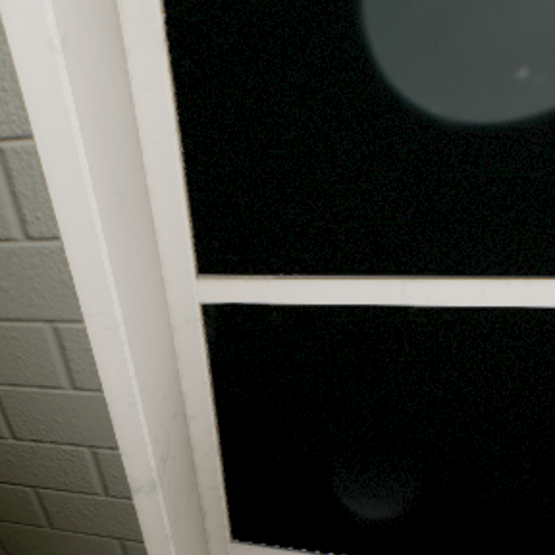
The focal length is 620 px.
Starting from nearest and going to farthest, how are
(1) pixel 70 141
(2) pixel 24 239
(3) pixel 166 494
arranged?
(1) pixel 70 141
(2) pixel 24 239
(3) pixel 166 494

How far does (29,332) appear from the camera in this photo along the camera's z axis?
114 centimetres

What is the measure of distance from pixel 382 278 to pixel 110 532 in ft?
2.95

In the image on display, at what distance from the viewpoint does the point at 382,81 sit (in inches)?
41.6

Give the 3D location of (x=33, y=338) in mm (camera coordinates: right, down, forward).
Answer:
(-479, 114, 1145)

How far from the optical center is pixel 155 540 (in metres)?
1.38

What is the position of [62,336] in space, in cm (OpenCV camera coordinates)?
(-41, 11, 113)

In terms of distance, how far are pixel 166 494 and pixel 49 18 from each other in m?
0.95

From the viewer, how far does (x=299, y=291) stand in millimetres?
1220

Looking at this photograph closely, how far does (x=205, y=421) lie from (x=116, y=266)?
52 centimetres

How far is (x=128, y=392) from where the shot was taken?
1151mm

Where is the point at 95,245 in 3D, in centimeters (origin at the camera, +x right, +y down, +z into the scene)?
(-30, -5, 100)

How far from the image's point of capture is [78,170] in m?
0.94

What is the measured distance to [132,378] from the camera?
1134 mm

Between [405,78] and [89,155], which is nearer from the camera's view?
[89,155]

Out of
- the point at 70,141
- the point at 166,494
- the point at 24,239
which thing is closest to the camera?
the point at 70,141

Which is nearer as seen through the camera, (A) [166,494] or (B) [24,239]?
(B) [24,239]

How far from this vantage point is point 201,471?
1.50m

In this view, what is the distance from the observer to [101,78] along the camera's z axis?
97cm

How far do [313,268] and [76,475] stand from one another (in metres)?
0.71

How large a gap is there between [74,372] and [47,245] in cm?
28

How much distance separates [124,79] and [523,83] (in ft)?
1.90
